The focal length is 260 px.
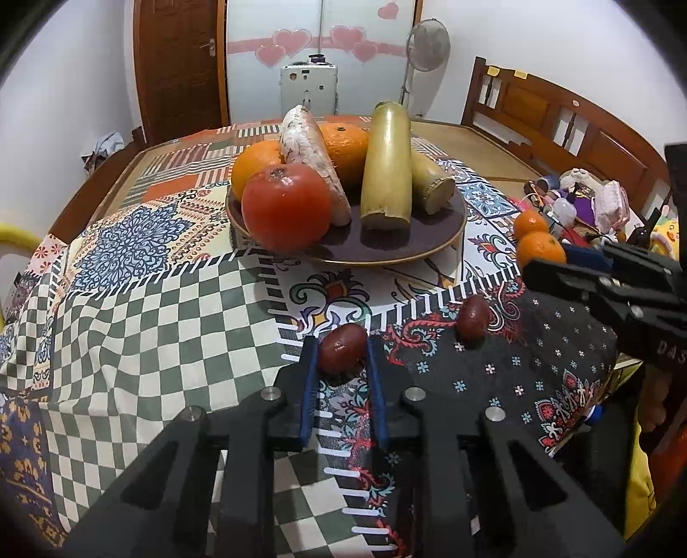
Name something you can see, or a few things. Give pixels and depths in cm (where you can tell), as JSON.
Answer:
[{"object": "red tomato", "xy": [286, 207], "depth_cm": 11.6}, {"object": "dark plate", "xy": [429, 244], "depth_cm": 16.0}, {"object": "dark red jujube", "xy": [341, 349], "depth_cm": 11.2}, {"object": "wooden bench", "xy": [558, 116]}]

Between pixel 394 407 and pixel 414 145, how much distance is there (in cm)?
103.9

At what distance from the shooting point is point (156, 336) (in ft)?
0.406

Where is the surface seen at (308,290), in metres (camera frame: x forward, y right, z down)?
(0.156, -0.021, 0.008)

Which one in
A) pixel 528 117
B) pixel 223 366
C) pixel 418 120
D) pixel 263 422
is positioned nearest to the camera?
pixel 263 422

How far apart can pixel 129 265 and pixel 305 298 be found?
0.158 metres

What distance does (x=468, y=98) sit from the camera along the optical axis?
1.266m

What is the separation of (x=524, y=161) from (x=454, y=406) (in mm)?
1516

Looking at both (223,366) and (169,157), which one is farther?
(169,157)

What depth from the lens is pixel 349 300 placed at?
0.153 m

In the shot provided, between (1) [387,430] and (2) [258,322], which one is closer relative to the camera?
(1) [387,430]

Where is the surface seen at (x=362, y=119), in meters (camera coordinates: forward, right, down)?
(1.141, 0.088, -0.777)

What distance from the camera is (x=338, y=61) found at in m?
1.516

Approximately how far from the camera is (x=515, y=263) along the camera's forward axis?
0.621 ft

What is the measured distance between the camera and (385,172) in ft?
0.522

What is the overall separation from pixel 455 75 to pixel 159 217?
78.17 inches

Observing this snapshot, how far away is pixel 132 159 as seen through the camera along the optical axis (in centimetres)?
77.7

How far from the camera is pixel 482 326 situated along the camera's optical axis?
0.127m
